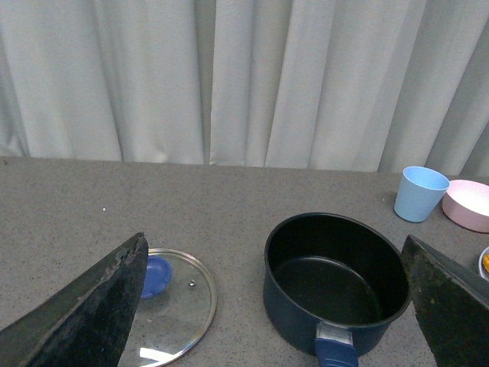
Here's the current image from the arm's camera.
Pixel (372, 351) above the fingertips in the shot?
no
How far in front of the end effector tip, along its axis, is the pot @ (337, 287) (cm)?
21.8 centimeters
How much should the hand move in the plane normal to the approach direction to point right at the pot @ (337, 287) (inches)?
right 4.7 inches, then down 10.4 inches
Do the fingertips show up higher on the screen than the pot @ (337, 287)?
yes
